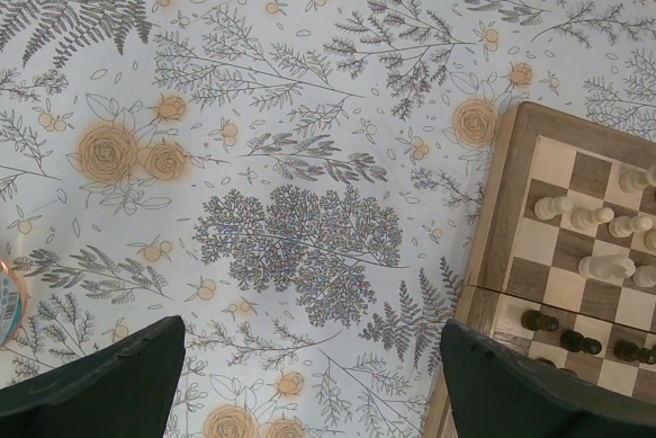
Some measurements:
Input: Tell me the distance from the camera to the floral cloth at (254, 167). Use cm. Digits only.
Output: 32.5
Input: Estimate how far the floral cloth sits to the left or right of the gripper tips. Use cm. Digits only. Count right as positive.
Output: -4.4
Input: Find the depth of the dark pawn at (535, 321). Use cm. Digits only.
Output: 31.5
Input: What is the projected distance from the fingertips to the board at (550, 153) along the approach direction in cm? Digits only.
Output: 19.6
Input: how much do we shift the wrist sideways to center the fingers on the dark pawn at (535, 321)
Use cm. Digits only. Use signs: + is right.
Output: 16.0
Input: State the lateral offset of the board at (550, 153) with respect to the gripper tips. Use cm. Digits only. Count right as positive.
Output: 17.7
